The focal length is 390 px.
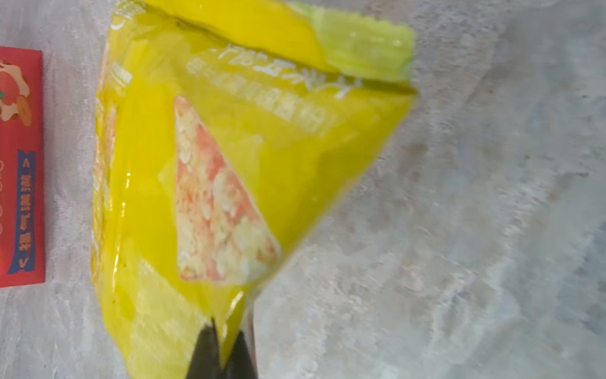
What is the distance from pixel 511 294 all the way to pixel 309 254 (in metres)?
0.086

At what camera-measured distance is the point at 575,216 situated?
169mm

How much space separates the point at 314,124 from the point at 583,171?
134 millimetres

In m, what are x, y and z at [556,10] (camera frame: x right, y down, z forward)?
(0.095, -0.066, 0.165)

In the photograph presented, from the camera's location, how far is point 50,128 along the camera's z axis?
1.061ft

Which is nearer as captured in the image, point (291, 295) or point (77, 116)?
point (291, 295)

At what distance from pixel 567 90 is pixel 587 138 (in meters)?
0.018

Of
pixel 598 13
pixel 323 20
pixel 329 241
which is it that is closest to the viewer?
pixel 323 20

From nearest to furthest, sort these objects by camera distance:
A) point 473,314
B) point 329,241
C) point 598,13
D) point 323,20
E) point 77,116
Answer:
1. point 323,20
2. point 598,13
3. point 473,314
4. point 329,241
5. point 77,116

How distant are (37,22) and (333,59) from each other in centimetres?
39.2

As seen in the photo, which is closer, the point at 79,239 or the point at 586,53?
the point at 586,53

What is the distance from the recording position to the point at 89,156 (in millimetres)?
298

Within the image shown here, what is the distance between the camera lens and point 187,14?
0.093 meters

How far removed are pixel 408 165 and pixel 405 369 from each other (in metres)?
0.085

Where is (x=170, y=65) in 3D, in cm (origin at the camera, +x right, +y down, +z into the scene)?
(-3.3, -2.9, 9.1)

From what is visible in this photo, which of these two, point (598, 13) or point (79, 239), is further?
point (79, 239)

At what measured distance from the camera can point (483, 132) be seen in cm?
17.9

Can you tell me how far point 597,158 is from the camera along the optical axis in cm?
16.5

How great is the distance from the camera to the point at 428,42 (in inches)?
7.25

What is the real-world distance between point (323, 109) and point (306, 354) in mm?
172

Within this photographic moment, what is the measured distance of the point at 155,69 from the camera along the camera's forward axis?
0.093m

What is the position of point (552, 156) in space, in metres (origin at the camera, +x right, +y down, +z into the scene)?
(0.091, -0.014, 0.170)

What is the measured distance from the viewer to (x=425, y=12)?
0.184 meters
